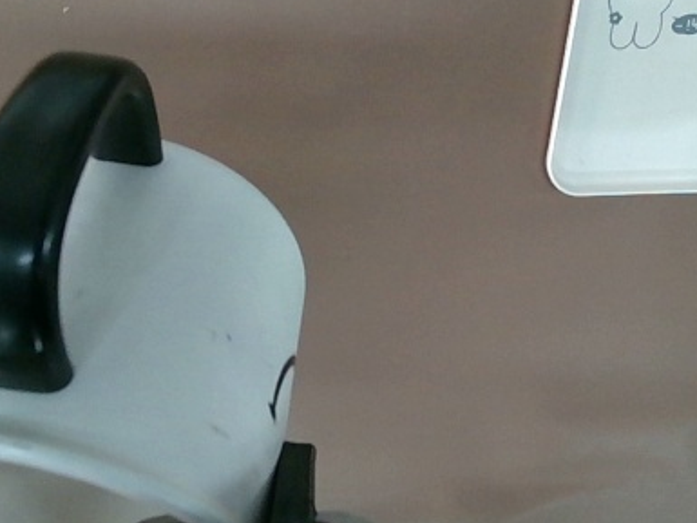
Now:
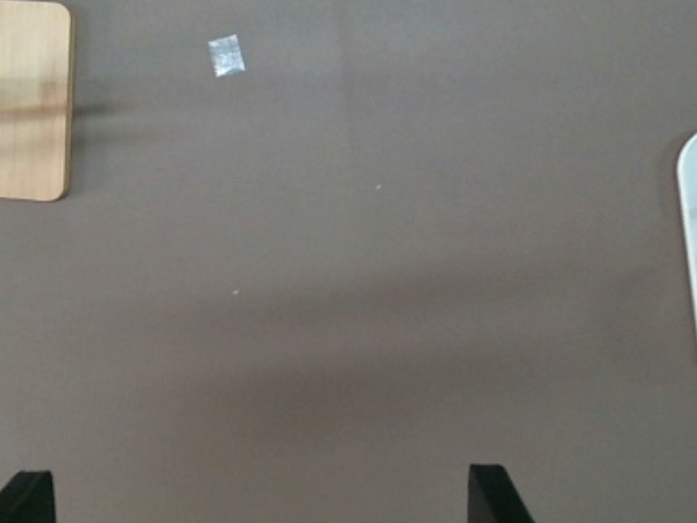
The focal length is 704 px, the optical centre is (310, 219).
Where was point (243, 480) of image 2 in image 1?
hidden
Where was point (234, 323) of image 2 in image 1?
[60, 47]
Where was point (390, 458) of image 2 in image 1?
hidden
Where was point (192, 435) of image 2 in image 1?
hidden
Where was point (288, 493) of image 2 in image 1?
hidden
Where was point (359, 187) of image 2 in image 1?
out of view
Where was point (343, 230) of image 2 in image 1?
out of view
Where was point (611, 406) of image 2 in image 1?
[450, 193]
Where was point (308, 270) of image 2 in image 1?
out of view
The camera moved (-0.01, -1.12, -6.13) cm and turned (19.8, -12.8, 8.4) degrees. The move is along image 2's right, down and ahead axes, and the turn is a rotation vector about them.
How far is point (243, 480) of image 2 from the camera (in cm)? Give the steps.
In image 1: hidden, so can't triangulate
Depth ≈ 59.8 cm
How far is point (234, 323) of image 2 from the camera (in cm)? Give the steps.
In image 1: (60, 47)
Lens distortion: small
With the camera's turn undone = (60, 47) rotated by (-19.8, 12.8, -8.4) degrees = (227, 321)
Shift in x = 227 - 234 = -7 px, too small to triangulate
Depth ≈ 58.5 cm
